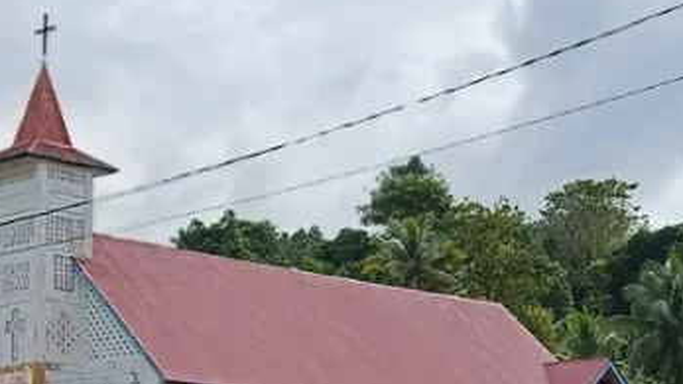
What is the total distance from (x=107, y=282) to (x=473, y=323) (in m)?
13.5

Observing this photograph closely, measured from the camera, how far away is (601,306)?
71.5m

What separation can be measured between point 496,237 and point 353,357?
1834 centimetres

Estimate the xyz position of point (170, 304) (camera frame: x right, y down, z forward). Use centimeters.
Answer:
(-376, 246, 3561)

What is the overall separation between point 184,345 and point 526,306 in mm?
22664

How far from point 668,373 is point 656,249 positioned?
68.8ft

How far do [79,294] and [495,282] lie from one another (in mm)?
22779

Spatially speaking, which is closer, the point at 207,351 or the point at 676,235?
the point at 207,351

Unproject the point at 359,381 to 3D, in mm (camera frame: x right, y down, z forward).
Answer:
(404, 4308, 36952)

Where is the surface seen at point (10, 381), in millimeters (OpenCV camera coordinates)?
(-6986, 3990, 34228)

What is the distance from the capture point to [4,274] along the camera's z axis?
114 feet

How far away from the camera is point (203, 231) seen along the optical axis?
68.6 meters

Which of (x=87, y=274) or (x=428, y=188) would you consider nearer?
(x=87, y=274)

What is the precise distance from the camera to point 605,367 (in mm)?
42713

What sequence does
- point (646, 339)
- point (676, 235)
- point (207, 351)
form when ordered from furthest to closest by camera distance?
point (676, 235), point (646, 339), point (207, 351)

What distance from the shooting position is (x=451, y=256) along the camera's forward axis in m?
55.6

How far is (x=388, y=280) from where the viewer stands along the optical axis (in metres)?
56.3

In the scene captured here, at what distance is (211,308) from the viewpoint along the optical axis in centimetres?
3661

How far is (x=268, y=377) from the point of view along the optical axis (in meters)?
34.7

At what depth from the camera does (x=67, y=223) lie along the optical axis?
3474 cm

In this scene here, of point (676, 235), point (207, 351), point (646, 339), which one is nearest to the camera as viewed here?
point (207, 351)

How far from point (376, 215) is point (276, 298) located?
35.2 metres

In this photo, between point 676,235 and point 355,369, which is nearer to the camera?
point 355,369
